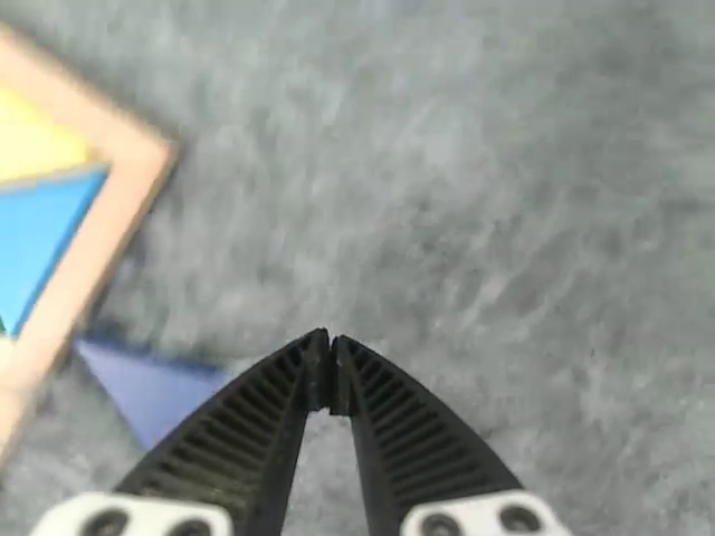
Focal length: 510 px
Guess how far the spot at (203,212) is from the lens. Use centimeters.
It's roughly 13.2 centimeters from the lens.
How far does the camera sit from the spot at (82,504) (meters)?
It's 0.073 meters away.
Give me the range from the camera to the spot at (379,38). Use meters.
I'd say 0.127 meters.
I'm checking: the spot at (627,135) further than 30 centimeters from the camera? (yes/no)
no
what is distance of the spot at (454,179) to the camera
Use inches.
It's about 5.3 inches away.
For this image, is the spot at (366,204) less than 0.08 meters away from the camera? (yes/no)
no
